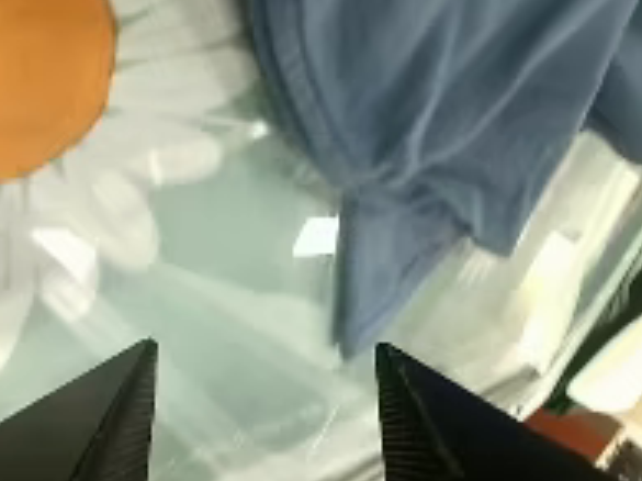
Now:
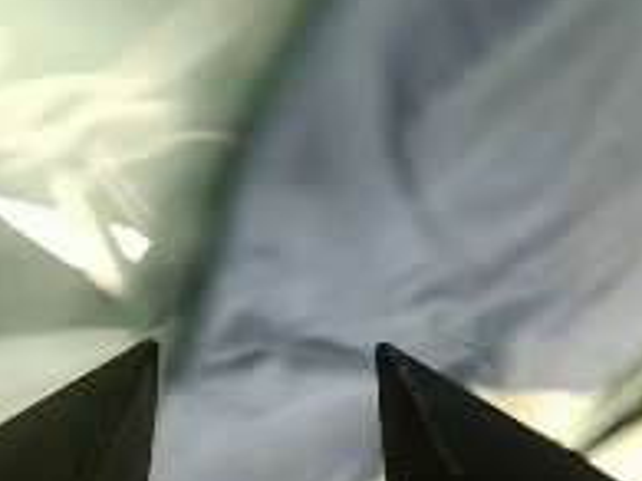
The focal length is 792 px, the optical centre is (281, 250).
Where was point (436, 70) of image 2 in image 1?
out of view
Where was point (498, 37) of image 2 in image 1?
out of view
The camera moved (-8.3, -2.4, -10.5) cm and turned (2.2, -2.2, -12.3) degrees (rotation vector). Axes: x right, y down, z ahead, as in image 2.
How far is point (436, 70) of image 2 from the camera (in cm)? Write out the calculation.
Same point in image 1: out of view, so can't triangulate
Depth by eye ≈ 18.4 cm
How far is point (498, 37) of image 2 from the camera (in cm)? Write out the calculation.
Same point in image 1: out of view, so can't triangulate
Depth by eye ≈ 19.1 cm
